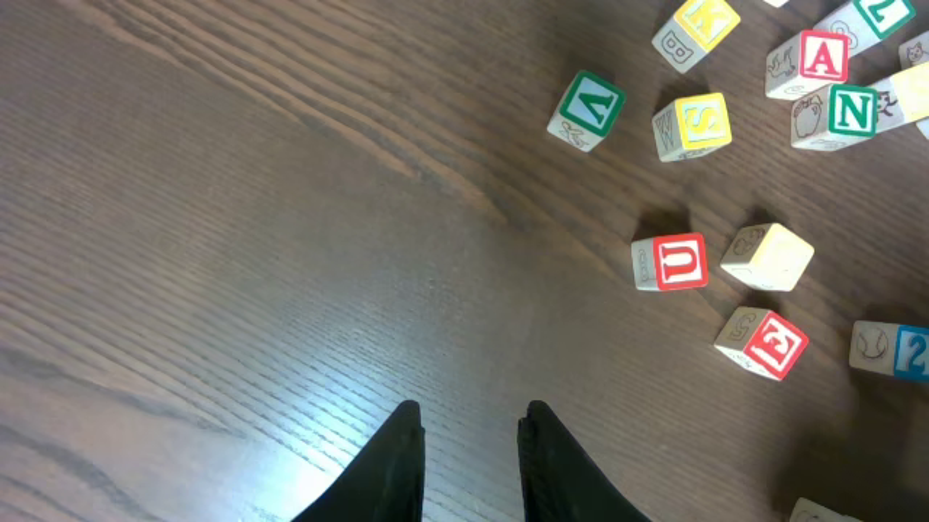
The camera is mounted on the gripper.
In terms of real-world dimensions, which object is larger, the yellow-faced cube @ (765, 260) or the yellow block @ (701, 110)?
yellow-faced cube
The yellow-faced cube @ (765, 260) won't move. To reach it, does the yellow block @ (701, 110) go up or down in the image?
down
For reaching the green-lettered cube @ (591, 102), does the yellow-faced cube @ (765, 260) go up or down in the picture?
up
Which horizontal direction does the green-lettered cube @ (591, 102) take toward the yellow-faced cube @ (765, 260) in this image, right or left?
right
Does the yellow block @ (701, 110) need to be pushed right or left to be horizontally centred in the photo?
left
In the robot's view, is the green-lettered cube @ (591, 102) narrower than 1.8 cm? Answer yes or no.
no
